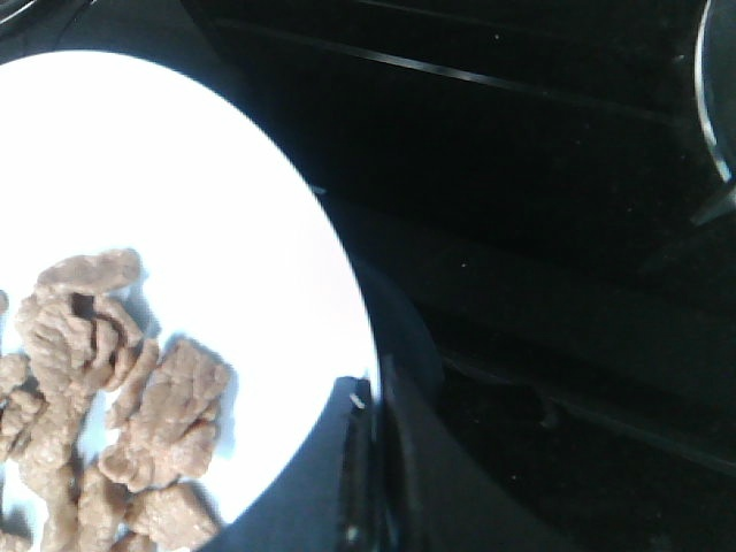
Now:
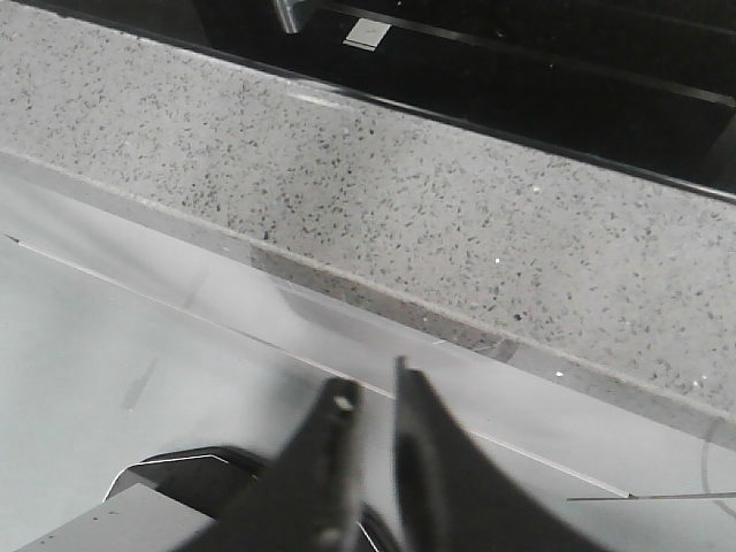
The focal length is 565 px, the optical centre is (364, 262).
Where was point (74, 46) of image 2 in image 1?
out of view
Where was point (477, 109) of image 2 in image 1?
out of view
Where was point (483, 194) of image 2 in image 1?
out of view
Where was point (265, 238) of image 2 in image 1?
out of view
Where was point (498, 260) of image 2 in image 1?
out of view
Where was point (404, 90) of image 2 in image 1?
out of view
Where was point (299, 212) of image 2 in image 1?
out of view
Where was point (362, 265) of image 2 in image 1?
out of view
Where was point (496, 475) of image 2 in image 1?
on the gripper
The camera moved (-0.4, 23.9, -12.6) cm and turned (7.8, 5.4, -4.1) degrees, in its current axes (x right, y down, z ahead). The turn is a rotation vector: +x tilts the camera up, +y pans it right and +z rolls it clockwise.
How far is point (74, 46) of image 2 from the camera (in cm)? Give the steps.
In image 1: out of view, so can't triangulate
Depth ≈ 30.1 cm
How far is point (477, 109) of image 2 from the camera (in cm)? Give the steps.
In image 1: out of view, so can't triangulate
Depth ≈ 25.5 cm
